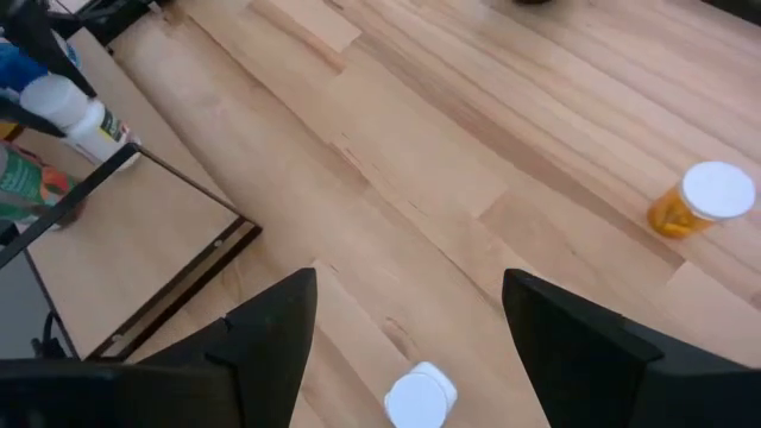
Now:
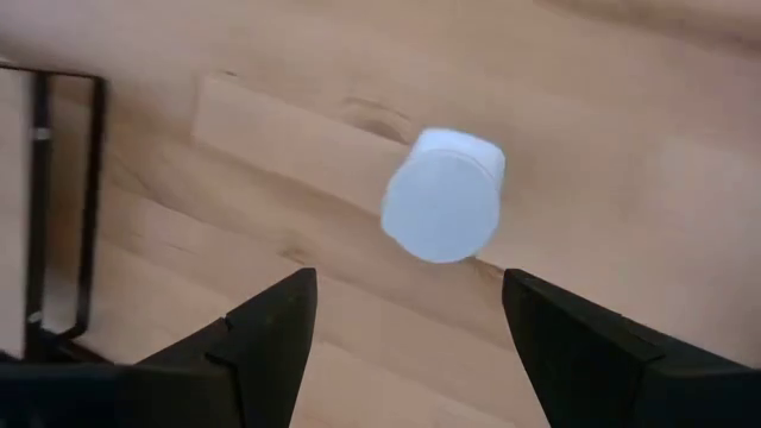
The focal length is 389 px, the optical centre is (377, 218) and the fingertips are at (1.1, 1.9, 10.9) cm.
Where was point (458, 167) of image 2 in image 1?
[433, 388]
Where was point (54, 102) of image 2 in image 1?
[234, 232]
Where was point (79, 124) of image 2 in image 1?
[232, 243]
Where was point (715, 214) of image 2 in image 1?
out of view
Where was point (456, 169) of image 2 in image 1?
[431, 389]
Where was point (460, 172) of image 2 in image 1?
[432, 393]
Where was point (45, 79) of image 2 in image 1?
[243, 222]
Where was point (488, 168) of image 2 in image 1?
[447, 397]
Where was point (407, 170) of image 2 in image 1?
[406, 380]
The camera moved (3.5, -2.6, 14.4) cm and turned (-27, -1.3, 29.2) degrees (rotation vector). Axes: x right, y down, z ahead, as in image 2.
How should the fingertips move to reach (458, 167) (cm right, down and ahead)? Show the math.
Match in image 1: (433, 388)
Lens distortion: small, but the parallax is too slight for a reliable depth
Depth by eye ≈ 12.7 cm
Right of the camera = (x - centre x) * depth / focal length = (458 - 377) * 12.7 / 389 = 2.6 cm
Down from the camera = (y - centre y) * depth / focal length = (167 - 218) * 12.7 / 389 = -1.7 cm
Offset = (right, down, depth) - fingertips = (2.6, -1.7, 12.7) - (1.1, 1.9, 10.9) = (1.5, -3.6, 1.8) cm
Would closing now pinch that exact spot? no
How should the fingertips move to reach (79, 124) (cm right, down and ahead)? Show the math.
Match in image 1: (232, 243)
Lens distortion: small
Corrected for the turn = (232, 243) rotated by (27, 1.3, -29.2) degrees = (221, 131)
Parallax in x = 221 - 79 = 142 px
Pixels from centre = 221 - 377 = -156 px
Depth = (focal length * move right - pixels from centre * move ahead) / parallax = (389 * 3.5 - (-156) * 14.4) / 142 = (1361.5 - (-2246.4)) / 142 = 3607.9 / 142 = 25.4 cm
Right of the camera ≈ -19.7 cm
Down from the camera ≈ -6.2 cm
Offset = (right, down, depth) - fingertips = (-19.7, -6.2, 25.4) - (1.1, 1.9, 10.9) = (-20.8, -8.1, 14.5) cm
Would closing now pinch that exact spot? no
